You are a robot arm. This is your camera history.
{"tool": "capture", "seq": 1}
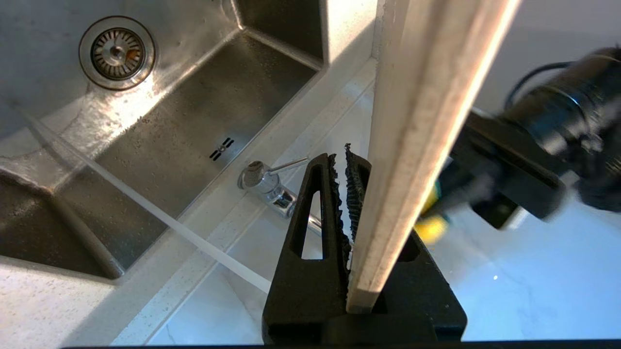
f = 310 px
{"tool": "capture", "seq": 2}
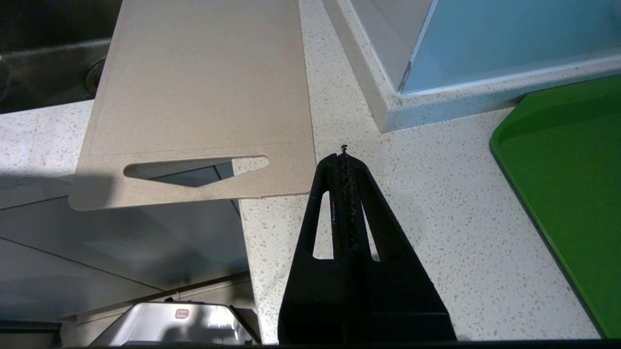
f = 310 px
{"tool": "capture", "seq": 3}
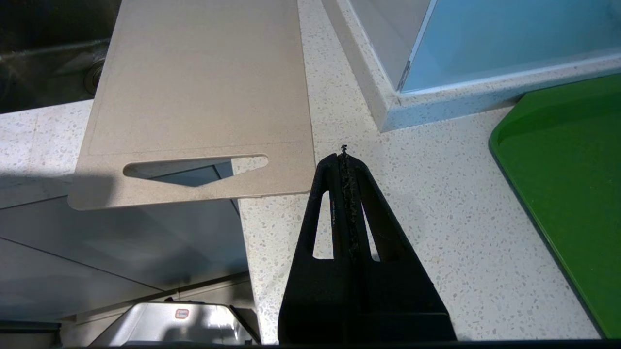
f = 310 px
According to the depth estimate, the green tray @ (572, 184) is 354mm from the camera.
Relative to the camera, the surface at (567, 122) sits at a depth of 405mm.
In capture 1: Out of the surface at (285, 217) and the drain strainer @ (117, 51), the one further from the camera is the surface at (285, 217).
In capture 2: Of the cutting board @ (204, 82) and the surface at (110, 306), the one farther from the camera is the surface at (110, 306).
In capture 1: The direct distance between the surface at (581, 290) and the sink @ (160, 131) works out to 776mm.
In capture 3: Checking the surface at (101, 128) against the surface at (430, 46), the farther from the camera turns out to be the surface at (101, 128).
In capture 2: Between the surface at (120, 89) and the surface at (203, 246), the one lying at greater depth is the surface at (203, 246).
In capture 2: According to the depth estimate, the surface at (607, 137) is 394mm from the camera.
